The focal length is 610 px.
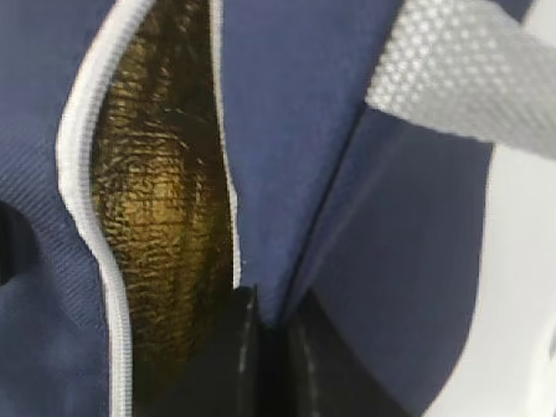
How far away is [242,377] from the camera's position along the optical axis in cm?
8.4

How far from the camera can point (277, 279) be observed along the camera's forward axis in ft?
0.34

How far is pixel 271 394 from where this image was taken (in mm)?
102

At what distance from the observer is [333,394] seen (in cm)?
8.0

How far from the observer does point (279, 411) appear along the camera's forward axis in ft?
0.33

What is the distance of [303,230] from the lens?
0.10 m

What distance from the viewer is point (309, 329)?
9.7cm

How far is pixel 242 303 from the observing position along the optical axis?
0.11 meters
